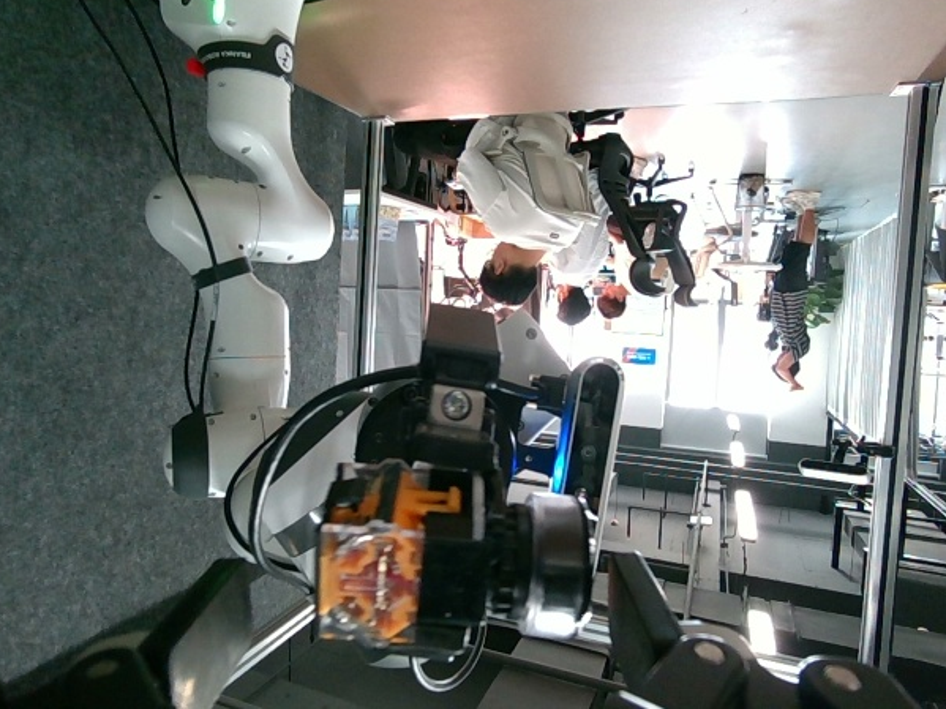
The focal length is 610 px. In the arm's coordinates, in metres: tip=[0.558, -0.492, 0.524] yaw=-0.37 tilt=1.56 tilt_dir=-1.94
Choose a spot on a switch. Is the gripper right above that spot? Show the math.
Switch: pixel (411, 558)
Where the gripper would land: above the picture
Error right in the picture ≈ -0.006 m
Error up in the picture ≈ -0.009 m
Picture right, in the arm's axes = (cos(yaw), sin(yaw)) = (cos(-0.37), sin(-0.37)) = (0.932, -0.362)
Picture up, in the arm's axes = (-sin(yaw), cos(yaw)) = (0.362, 0.932)
Move = error right · picture right + error up · picture up = -0.006 · (0.932, -0.362) + (-0.009) · (0.362, 0.932) = (-0.009, -0.006) m
Goal = tip + move = (0.558, -0.492) + (-0.009, -0.006) = (0.549, -0.498) m
Length of the move = √((-0.009)² + (-0.006)²) = 0.011 m
Lined up (within 0.02 m)? 0.011 < 0.02, so yes
